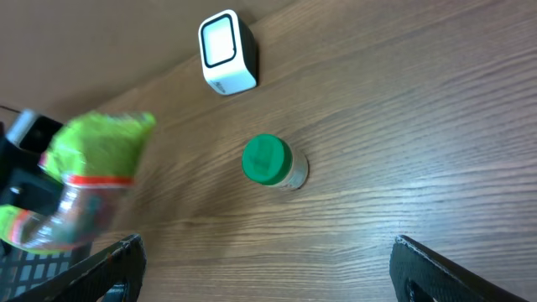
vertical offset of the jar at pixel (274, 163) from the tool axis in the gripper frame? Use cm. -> The TCP, moving up or down in the tool frame to center on the jar at pixel (274, 163), needs to go 8.7 cm down.
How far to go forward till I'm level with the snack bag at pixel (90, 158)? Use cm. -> 13.9 cm forward.
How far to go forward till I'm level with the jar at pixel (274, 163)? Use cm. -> 23.4 cm forward.
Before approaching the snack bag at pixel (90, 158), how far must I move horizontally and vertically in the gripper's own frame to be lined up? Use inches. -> In the gripper's own frame, pointing the fingers straight at the snack bag at pixel (90, 158) calls for a shift of 6.1 in to the left and 1.4 in down.
